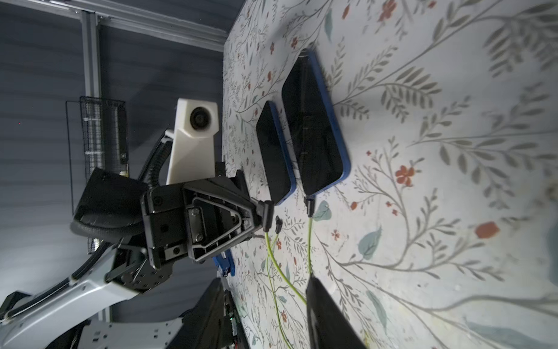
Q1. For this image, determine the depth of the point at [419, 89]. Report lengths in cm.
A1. It's about 13 centimeters away.

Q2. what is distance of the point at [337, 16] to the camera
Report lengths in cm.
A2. It's about 20 centimeters away.

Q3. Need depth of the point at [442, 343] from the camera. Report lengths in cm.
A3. About 13 centimeters from the camera.

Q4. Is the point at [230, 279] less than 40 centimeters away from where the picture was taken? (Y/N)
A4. N.

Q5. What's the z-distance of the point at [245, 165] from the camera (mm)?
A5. About 466 millimeters from the camera.

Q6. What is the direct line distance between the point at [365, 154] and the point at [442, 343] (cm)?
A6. ~12 centimeters

